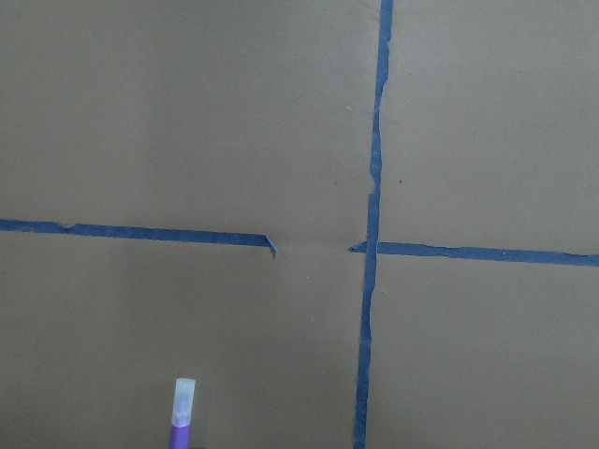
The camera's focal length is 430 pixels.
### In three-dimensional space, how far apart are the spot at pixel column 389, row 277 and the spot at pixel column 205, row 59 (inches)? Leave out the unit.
9.8

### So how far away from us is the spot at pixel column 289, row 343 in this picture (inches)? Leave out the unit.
14.5

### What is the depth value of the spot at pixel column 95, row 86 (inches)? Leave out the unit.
15.0

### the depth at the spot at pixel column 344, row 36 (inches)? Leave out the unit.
14.8

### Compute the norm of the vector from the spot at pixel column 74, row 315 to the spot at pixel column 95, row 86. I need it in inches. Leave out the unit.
7.9

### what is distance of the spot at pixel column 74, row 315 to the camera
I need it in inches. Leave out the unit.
14.7

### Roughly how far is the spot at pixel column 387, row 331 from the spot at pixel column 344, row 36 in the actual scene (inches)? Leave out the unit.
10.1

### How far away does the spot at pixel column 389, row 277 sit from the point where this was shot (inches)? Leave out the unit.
14.5

